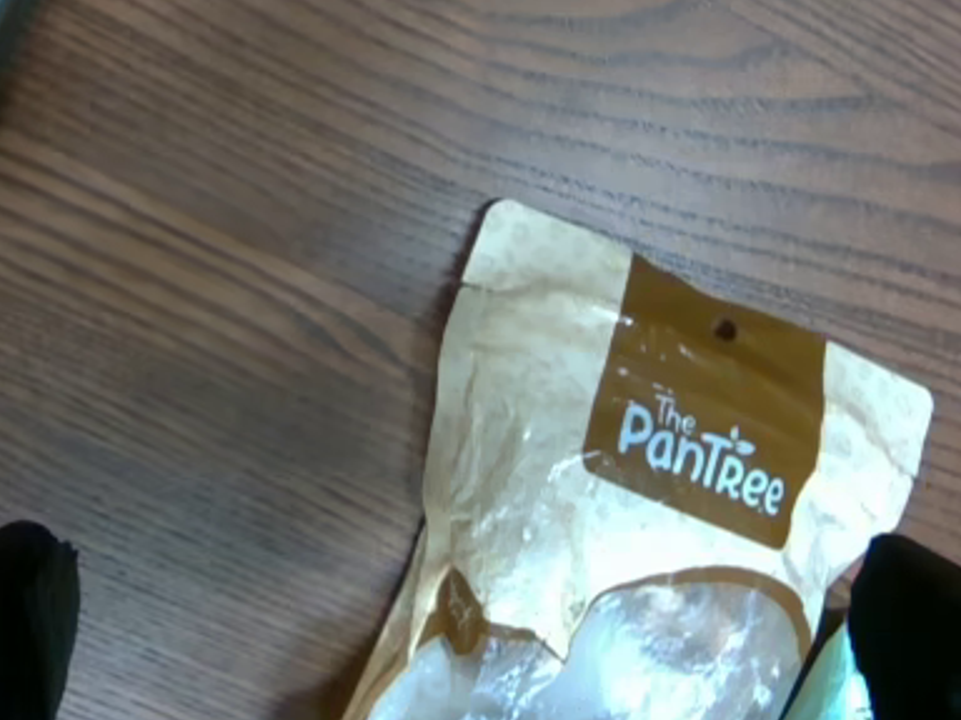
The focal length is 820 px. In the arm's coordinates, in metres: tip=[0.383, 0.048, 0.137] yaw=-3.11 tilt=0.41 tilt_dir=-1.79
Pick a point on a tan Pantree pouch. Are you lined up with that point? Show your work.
Tan Pantree pouch: at (676, 448)
Where the gripper would land: (396, 371)
Gap right in the image: about 0.073 m
Gap up in the image: about -0.016 m
Image right, in the arm's axes = (cos(yaw), sin(yaw)) = (cos(-3.11), sin(-3.11)) = (-1.000, -0.032)
Image up, in the arm's axes = (-sin(yaw), cos(yaw)) = (0.032, -1.000)
Move = gap right * image right + gap up * image up = 0.073 * (-1.000, -0.032) + (-0.016) * (0.032, -1.000) = (-0.074, 0.014) m
Goal = tip + move = (0.383, 0.048) + (-0.074, 0.014) = (0.309, 0.062) m
Distance to move = sqrt((-0.074)^2 + 0.014^2) = 0.075 m
Lined up (within 0.02 m)? 0.075 >= 0.02, so no
